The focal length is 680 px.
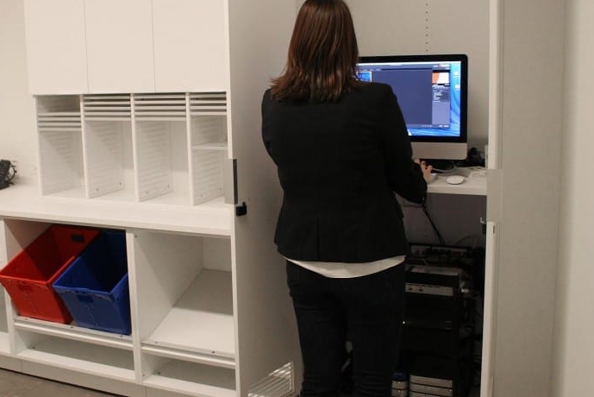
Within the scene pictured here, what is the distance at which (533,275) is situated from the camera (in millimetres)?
2457

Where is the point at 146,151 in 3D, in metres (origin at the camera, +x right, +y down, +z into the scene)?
(-0.74, -0.23, 3.26)

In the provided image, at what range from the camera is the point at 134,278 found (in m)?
2.86

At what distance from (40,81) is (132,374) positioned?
4.88ft

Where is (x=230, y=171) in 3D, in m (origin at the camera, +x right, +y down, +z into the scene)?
(-0.22, -0.09, 2.20)

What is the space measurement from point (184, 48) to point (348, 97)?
126 centimetres

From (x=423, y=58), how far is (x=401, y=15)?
0.45 m

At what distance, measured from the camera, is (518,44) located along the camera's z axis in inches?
92.6

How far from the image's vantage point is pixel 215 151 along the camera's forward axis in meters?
3.21

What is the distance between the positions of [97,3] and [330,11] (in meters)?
1.57

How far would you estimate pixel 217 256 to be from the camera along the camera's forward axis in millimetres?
3421

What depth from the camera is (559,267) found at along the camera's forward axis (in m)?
2.28

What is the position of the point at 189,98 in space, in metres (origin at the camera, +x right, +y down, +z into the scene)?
(-0.48, -0.44, 2.97)

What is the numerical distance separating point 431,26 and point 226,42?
3.72ft

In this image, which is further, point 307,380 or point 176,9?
point 176,9

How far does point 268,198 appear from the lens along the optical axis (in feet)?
7.95

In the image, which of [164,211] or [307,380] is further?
[164,211]

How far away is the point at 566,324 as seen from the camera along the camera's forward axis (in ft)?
6.55

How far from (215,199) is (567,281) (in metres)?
1.70

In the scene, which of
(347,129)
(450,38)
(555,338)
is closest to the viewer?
(347,129)

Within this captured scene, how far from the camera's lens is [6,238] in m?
3.16

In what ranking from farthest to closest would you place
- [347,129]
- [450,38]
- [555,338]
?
[450,38] > [555,338] > [347,129]
